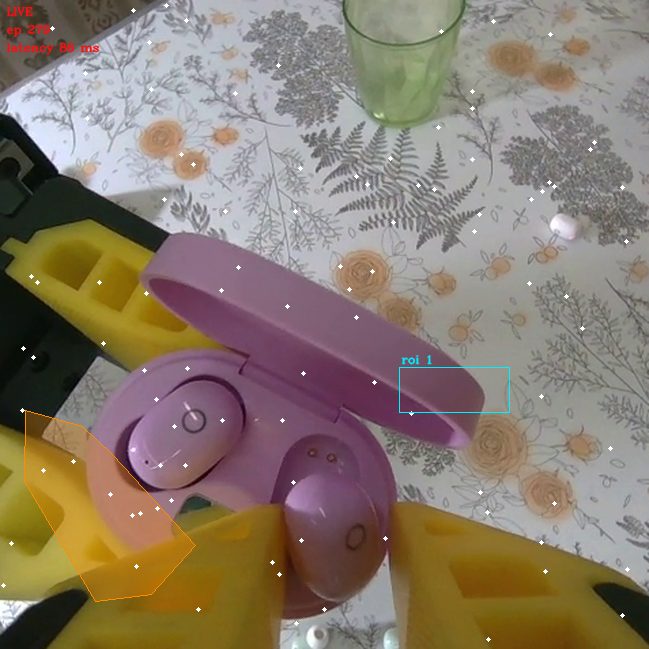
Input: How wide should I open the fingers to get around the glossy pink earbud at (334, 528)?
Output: 0.015 meters
